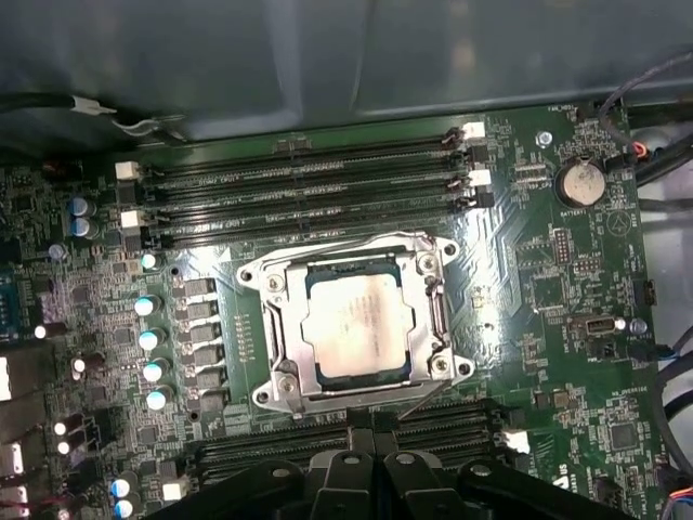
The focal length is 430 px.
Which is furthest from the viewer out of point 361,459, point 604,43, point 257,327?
point 257,327

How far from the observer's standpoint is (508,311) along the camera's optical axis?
20.4 cm

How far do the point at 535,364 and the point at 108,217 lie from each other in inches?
8.32

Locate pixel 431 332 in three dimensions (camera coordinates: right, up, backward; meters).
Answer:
(0.039, -0.031, -0.196)

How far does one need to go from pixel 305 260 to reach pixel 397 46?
0.319ft

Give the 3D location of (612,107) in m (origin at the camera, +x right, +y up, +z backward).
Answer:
(0.123, 0.073, -0.196)

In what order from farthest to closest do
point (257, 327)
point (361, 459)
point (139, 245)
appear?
1. point (257, 327)
2. point (139, 245)
3. point (361, 459)

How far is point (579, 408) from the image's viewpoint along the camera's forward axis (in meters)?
0.207

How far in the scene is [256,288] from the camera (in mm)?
197

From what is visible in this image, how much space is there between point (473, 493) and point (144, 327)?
6.14 inches

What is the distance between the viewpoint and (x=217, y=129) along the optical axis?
19.3 centimetres

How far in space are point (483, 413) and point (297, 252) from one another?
11.5cm

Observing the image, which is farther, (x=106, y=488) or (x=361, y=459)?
(x=106, y=488)

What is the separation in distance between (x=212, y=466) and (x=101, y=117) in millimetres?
154

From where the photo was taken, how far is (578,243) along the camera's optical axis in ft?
0.677

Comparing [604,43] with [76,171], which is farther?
[76,171]

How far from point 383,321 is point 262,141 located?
0.100m

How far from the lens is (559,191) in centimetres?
20.3

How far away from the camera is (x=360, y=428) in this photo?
5.75 inches

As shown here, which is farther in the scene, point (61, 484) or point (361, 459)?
point (61, 484)

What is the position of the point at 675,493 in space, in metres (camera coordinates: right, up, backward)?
(0.158, -0.110, -0.204)

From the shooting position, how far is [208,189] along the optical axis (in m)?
0.193

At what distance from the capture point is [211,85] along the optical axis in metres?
0.154
